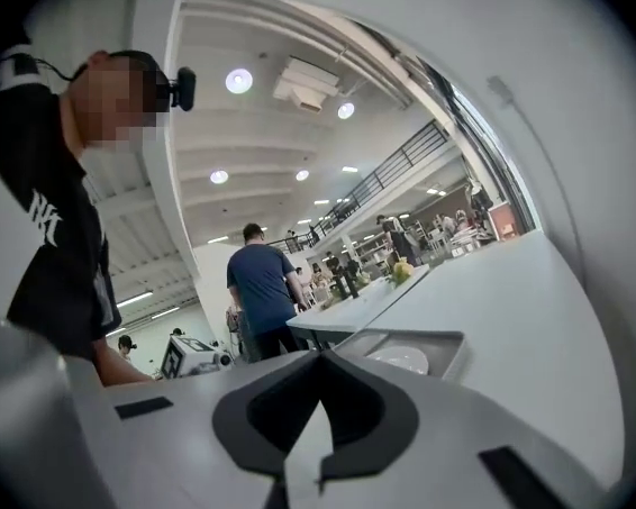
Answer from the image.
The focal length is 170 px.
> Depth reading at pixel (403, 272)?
36.1 in.
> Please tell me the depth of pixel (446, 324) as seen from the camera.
12.8 in.
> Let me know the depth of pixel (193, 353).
7.7 in.
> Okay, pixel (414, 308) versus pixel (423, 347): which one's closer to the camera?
Pixel (423, 347).
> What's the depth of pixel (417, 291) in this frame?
26.4 in.
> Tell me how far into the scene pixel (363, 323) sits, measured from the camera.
22.8 in.
